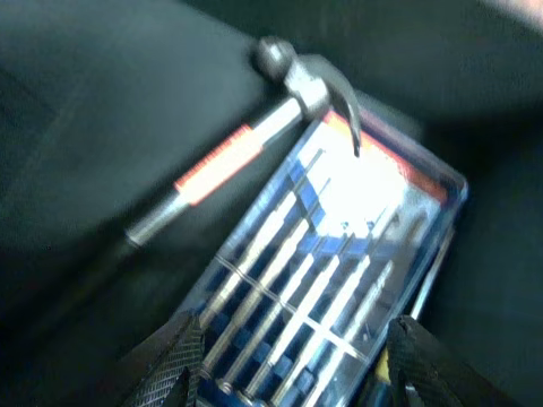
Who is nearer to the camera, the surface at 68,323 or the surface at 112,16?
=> It looks like the surface at 68,323 is nearer.
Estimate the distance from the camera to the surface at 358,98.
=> 17.1 cm, roughly.
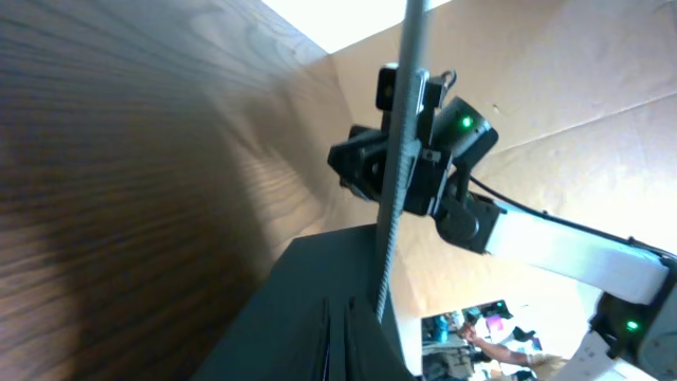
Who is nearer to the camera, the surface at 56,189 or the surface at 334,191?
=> It looks like the surface at 56,189 is nearer.
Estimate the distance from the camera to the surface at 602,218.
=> 87.9 cm, roughly.
